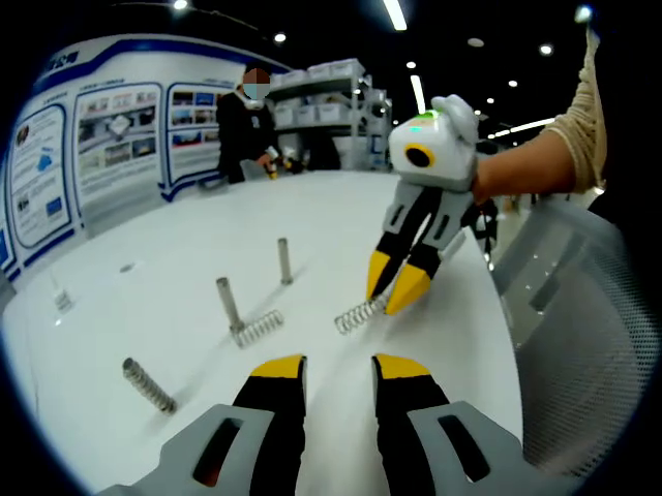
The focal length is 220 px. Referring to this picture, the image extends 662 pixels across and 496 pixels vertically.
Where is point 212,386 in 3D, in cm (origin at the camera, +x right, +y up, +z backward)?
(-9.7, -10.7, -13.2)

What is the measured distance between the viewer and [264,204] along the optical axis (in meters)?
0.659

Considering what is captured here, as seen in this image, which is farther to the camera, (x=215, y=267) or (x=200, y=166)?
(x=200, y=166)

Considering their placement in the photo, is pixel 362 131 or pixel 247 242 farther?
pixel 362 131

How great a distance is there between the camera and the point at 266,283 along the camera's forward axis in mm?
270

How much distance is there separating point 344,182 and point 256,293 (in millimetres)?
915

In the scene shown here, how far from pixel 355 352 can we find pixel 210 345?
13.5 centimetres

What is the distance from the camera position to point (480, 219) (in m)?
0.795

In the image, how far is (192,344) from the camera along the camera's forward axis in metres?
0.168

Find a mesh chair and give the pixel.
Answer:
(579,331)

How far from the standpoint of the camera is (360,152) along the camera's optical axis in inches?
100.14

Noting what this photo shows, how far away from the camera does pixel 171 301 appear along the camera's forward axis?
0.728 feet

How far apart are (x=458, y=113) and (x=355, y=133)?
2.143 meters

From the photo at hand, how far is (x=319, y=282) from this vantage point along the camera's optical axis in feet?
0.897

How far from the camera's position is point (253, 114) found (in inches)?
49.37

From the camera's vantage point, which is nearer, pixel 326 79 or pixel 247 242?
pixel 247 242

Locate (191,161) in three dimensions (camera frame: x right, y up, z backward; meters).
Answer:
(-1.480, 0.951, -1.788)

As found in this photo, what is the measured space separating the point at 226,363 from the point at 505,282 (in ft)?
1.180
